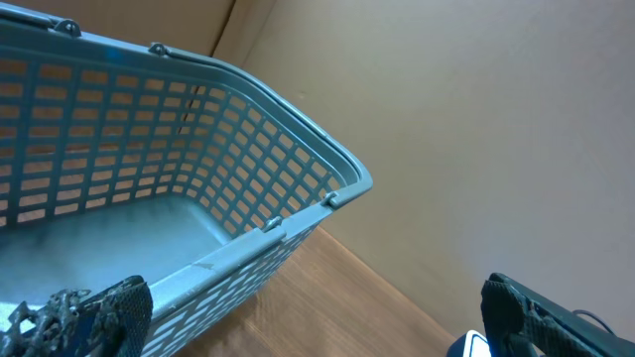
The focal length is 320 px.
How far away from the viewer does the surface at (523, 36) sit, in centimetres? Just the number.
58.0
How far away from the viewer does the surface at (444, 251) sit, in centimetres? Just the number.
72.1
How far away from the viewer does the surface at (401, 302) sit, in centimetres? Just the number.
74.2
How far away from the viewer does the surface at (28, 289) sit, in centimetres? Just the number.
33.0
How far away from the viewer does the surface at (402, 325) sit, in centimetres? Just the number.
67.7
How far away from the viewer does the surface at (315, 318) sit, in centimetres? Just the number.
56.3
